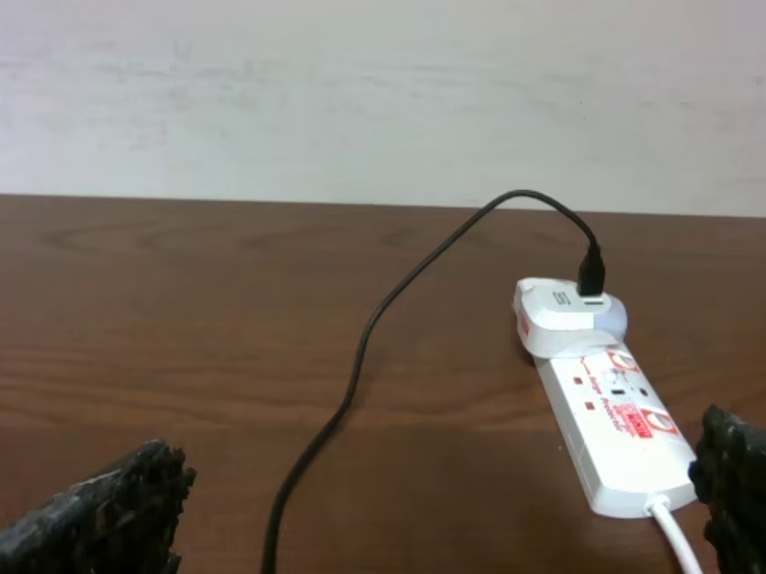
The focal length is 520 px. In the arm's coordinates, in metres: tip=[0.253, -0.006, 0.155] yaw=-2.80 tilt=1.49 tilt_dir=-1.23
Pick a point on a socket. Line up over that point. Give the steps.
Socket: at (607, 397)
Going straight down, the gripper lands: below the image
Error right in the image ~ 0.120 m
Error up in the image ~ 0.175 m
Image right, in the arm's axes = (cos(yaw), sin(yaw)) = (cos(-2.80), sin(-2.80)) = (-0.942, -0.335)
Image up, in the arm's axes = (-sin(yaw), cos(yaw)) = (0.335, -0.942)
Move = error right * image right + error up * image up = 0.120 * (-0.942, -0.335) + 0.175 * (0.335, -0.942) = (-0.054, -0.205) m
New position = tip + move = (0.253, -0.006) + (-0.054, -0.205) = (0.199, -0.211) m
Length of the move = sqrt((-0.054)**2 + (-0.205)**2) = 0.212 m
Lined up before the move (within 0.02 m)? 0.212 >= 0.02, so no
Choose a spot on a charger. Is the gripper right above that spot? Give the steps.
Charger: at (592, 273)
Going straight down, the gripper lands: below the image
Error right in the image ~ 0.120 m
Error up in the image ~ 0.244 m
Image right, in the arm's axes = (cos(yaw), sin(yaw)) = (cos(-2.80), sin(-2.80)) = (-0.942, -0.335)
Image up, in the arm's axes = (-sin(yaw), cos(yaw)) = (0.335, -0.942)
Move = error right * image right + error up * image up = 0.120 * (-0.942, -0.335) + 0.244 * (0.335, -0.942) = (-0.031, -0.270) m
New position = tip + move = (0.253, -0.006) + (-0.031, -0.270) = (0.222, -0.276) m
Length of the move = sqrt((-0.031)**2 + (-0.270)**2) = 0.272 m
Lined up (within 0.02 m)? 0.272 >= 0.02, so no
